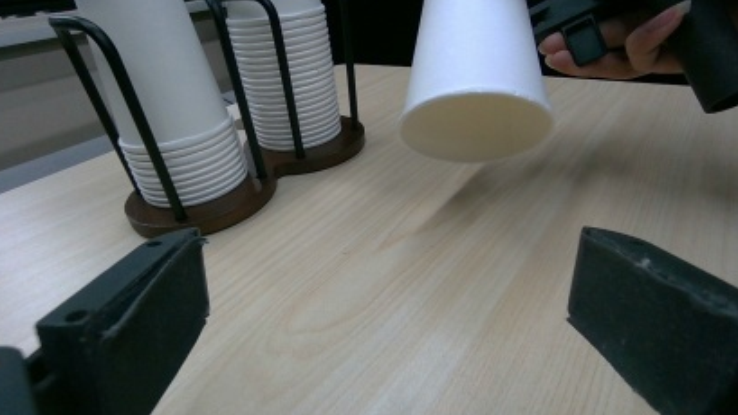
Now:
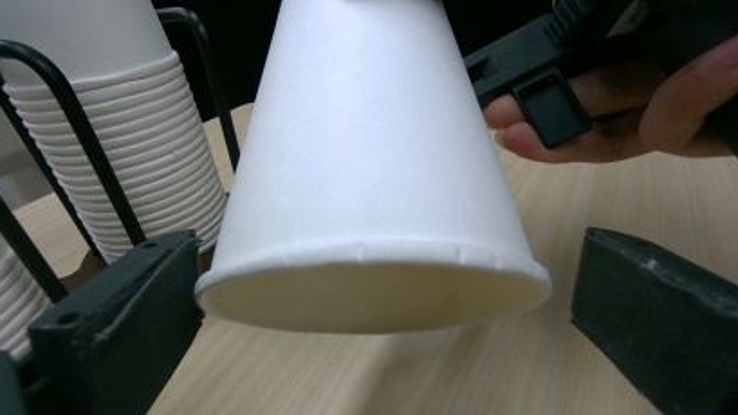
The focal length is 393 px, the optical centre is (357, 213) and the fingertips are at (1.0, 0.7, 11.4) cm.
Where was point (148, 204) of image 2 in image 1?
[302, 101]
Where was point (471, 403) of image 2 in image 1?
[496, 219]
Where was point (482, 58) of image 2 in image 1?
[544, 7]
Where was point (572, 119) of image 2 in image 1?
[597, 48]
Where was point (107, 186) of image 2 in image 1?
[286, 82]
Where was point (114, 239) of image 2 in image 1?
[275, 125]
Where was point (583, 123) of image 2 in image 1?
[604, 50]
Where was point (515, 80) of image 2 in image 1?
[563, 22]
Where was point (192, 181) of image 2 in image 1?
[325, 91]
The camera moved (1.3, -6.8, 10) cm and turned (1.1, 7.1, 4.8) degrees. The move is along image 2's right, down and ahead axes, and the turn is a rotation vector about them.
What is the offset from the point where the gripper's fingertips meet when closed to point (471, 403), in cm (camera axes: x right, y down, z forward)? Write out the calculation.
Match in image 1: (496, 219)
Lens distortion: small
Without the rotation = (496, 219) rotated by (-1.1, -7.1, -4.8) degrees = (444, 217)
Parallax in y = 217 - 403 = -186 px
Pixels from centre = 217 - 213 = 4 px
Depth = (focal length · move down - pixels from centre · move ahead) / parallax = (393 · (-6.8) - 4 · 10) / (-186) = (-2672.4 - 40) / (-186) = -2712.4 / (-186) = 14.6 cm
Right of the camera = (x - centre x) · depth / focal length = (471 - 357) · 14.6 / 393 = 4.2 cm
Down from the camera = (y - centre y) · depth / focal length = (403 - 213) · 14.6 / 393 = 7.1 cm
From the fingertips = (right, down, depth) - fingertips = (4.2, 7.1, 14.6) - (1.0, 0.7, 11.4) = (3.2, 6.4, 3.2) cm
Would the fingertips close on that exact spot? no
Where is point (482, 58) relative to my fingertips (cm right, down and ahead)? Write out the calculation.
Match in image 1: (544, 7)
Lens distortion: small
Without the rotation = (544, 7) rotated by (-1.1, -7.1, -4.8) degrees = (470, 14)
Parallax in y = 14 - 58 = -44 px
Pixels from centre = 14 - 213 = -199 px
Depth = (focal length · move down - pixels from centre · move ahead) / parallax = (393 · (-6.8) - (-199) · 10) / (-44) = (-2672.4 - (-1990)) / (-44) = -682.4 / (-44) = 15.5 cm
Right of the camera = (x - centre x) · depth / focal length = (482 - 357) · 15.5 / 393 = 4.9 cm
Down from the camera = (y - centre y) · depth / focal length = (58 - 213) · 15.5 / 393 = -6.1 cm
From the fingertips = (right, down, depth) - fingertips = (4.9, -6.1, 15.5) - (1.0, 0.7, 11.4) = (3.9, -6.8, 4.1) cm
Would the fingertips close on that exact spot? no
